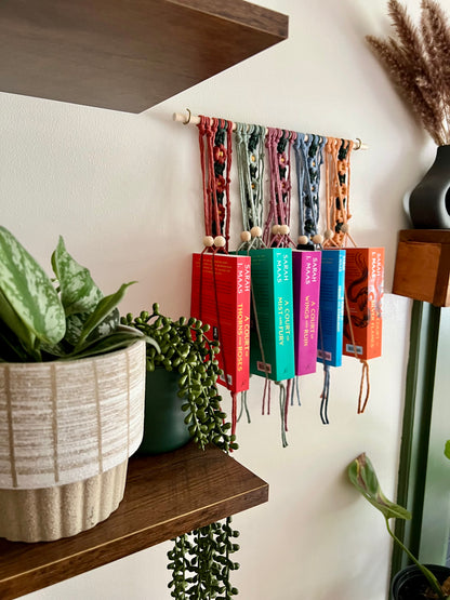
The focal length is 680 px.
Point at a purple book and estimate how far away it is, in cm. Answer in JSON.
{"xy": [306, 308], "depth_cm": 105.9}
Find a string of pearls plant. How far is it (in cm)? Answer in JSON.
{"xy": [190, 371], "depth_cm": 82.5}
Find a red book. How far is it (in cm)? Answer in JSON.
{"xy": [225, 310], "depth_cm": 98.3}
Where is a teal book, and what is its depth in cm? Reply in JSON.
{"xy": [272, 314], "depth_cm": 100.5}
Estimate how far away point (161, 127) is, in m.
1.013
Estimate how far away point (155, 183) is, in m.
1.019
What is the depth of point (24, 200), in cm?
91.8
